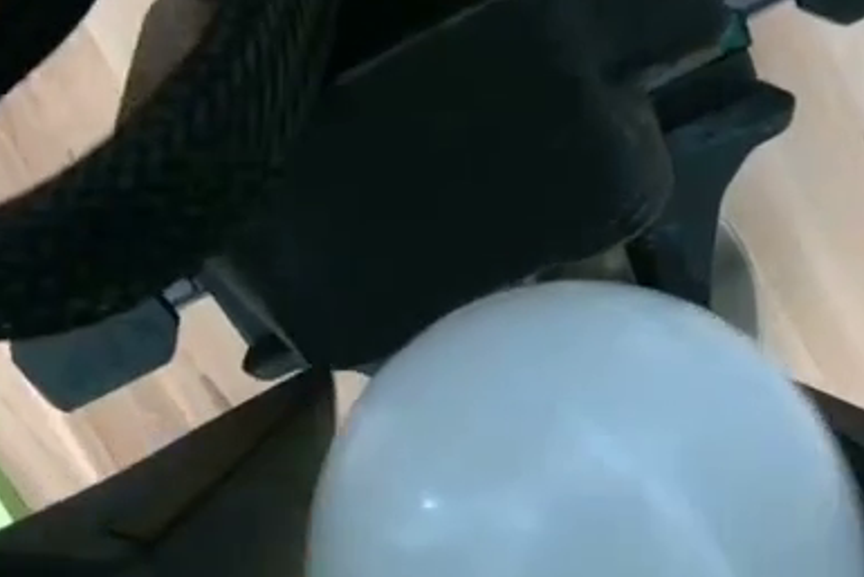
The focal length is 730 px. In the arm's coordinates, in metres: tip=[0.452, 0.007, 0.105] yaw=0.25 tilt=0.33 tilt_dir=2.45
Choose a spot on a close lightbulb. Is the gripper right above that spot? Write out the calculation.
Close lightbulb: pixel (586, 479)
Going straight down, the gripper lands at: (549, 393)
Gap right in the image ~ 0.008 m
Gap up in the image ~ 0.002 m
Image right, in the arm's axes = (cos(yaw), sin(yaw)) = (cos(0.25), sin(0.25)) = (0.969, 0.247)
Image up, in the arm's axes = (-sin(yaw), cos(yaw)) = (-0.247, 0.969)
Move = gap right * image right + gap up * image up = 0.008 * (0.969, 0.247) + 0.002 * (-0.247, 0.969) = (0.007, 0.004) m
New position = tip + move = (0.452, 0.007) + (0.007, 0.004) = (0.459, 0.011) m
Distance to move = sqrt(0.007**2 + 0.004**2) = 0.008 m
Lined up (within 0.02 m)? 0.008 < 0.02, so yes
